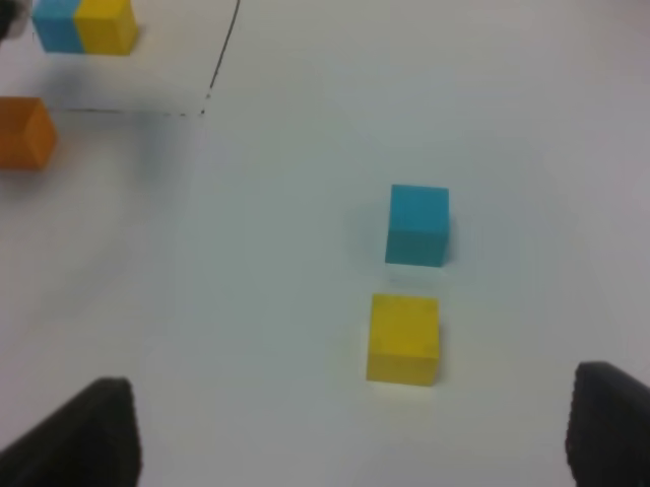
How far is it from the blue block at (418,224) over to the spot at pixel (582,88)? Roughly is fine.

Around 0.27 meters

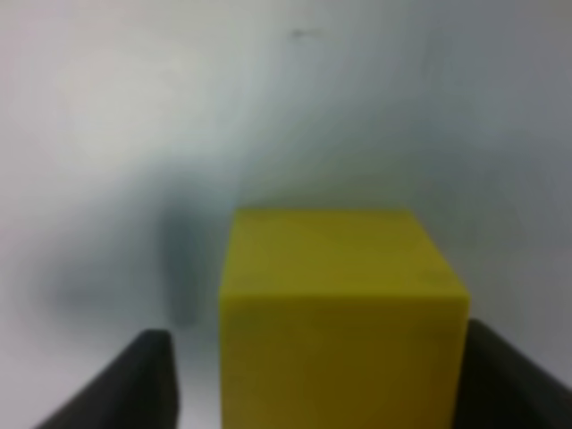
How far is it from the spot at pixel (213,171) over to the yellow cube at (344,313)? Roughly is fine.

Around 0.05 meters

